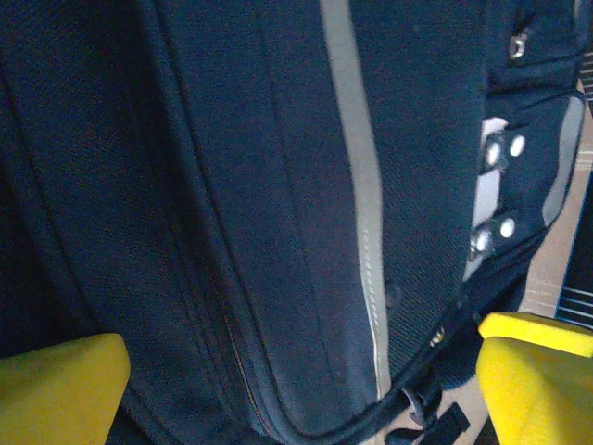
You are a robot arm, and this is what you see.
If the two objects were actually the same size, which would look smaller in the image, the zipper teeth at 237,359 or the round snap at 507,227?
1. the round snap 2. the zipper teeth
1.
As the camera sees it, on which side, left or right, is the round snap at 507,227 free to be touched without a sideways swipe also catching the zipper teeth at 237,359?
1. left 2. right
2.
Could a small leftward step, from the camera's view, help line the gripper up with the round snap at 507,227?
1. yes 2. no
2.
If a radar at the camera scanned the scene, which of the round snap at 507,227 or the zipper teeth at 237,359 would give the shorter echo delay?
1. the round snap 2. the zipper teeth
2.
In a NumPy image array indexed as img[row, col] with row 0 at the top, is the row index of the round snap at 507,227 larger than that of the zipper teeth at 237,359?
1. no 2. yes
1.
